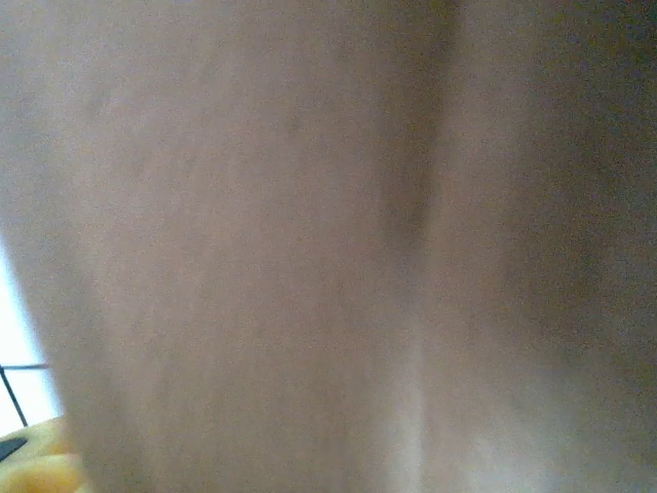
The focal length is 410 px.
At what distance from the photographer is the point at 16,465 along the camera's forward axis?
2.32 inches
